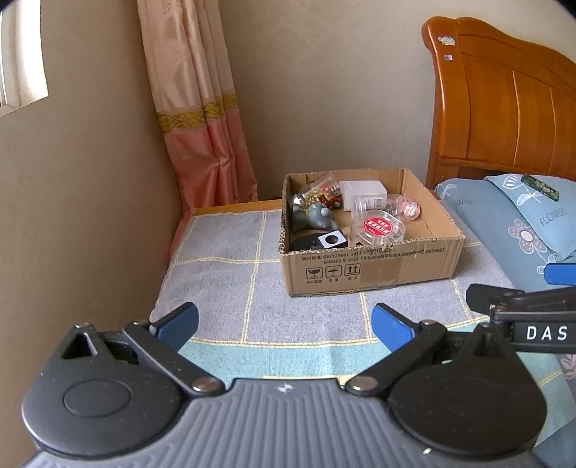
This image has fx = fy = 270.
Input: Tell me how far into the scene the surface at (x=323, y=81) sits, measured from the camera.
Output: 0.847 metres
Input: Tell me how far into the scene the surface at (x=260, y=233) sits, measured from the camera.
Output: 0.481 metres
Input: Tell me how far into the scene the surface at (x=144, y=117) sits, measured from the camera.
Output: 0.607 metres
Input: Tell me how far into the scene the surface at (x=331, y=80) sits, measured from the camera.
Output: 0.840 metres
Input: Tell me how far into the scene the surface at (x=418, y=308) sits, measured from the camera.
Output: 0.319 metres
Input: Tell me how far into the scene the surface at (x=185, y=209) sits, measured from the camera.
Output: 0.858 metres
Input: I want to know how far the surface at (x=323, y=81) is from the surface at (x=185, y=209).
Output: 0.670 metres
